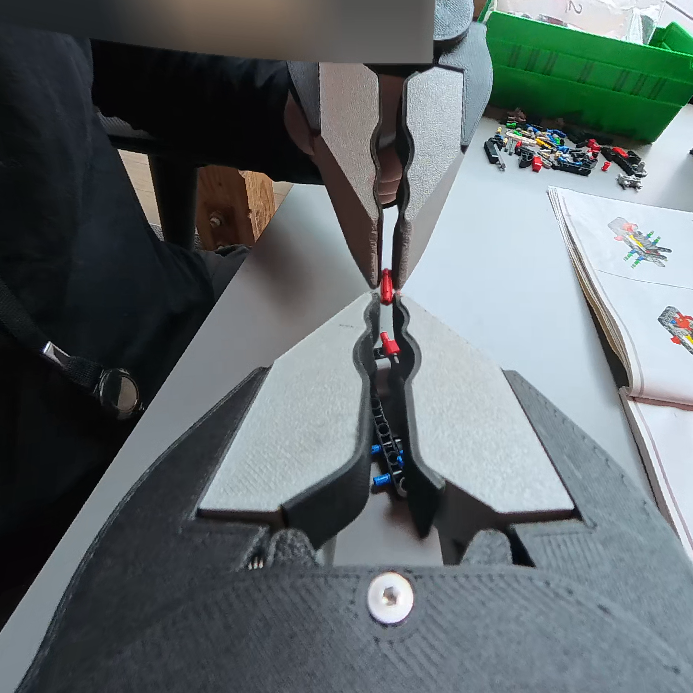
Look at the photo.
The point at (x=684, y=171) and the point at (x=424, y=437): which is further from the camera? point at (x=684, y=171)
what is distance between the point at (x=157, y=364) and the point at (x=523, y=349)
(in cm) 25.7
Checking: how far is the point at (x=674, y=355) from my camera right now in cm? 24.5
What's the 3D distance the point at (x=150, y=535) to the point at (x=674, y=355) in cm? 31.8
